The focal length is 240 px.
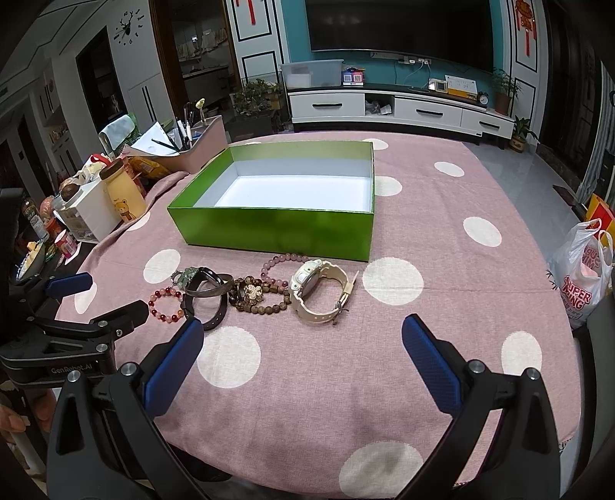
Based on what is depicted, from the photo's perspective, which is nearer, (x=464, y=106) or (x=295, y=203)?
(x=295, y=203)

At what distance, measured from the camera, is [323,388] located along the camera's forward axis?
18.6 centimetres

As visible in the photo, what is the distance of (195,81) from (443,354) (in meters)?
3.63

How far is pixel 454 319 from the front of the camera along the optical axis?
210 millimetres

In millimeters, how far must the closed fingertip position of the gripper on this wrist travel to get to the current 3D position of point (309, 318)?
102

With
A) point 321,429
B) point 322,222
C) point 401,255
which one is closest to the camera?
point 321,429

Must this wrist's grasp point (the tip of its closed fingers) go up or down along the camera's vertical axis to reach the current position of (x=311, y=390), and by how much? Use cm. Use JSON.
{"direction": "down", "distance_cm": 9.0}

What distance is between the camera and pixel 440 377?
6.7 cm

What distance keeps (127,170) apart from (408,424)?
68.9cm

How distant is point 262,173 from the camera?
454mm

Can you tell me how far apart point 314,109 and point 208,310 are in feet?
6.10

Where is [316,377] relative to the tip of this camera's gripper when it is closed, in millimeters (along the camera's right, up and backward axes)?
(10, -80, -66)

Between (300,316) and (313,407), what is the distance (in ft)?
0.31

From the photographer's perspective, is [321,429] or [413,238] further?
[413,238]

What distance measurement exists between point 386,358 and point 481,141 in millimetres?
2401

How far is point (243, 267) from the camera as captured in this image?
11.75 inches

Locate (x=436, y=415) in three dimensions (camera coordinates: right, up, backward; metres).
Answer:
(0.118, -0.148, -0.148)

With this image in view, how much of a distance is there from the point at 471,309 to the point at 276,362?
0.22m

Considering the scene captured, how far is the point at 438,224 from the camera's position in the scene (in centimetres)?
31.0

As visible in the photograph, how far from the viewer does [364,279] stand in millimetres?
264

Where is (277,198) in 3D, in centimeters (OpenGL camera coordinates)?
(-4.5, 8.8, -39.4)

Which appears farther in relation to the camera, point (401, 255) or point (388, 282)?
point (401, 255)

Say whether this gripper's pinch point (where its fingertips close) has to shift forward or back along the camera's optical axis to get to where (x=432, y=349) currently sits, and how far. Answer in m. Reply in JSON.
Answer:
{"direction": "back", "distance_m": 0.052}

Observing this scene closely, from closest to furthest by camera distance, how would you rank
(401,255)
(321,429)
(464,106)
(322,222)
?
(321,429) → (322,222) → (401,255) → (464,106)

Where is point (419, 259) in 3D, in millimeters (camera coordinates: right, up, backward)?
(145, -11, -273)

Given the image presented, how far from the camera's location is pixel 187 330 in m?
0.09

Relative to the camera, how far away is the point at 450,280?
24.4cm
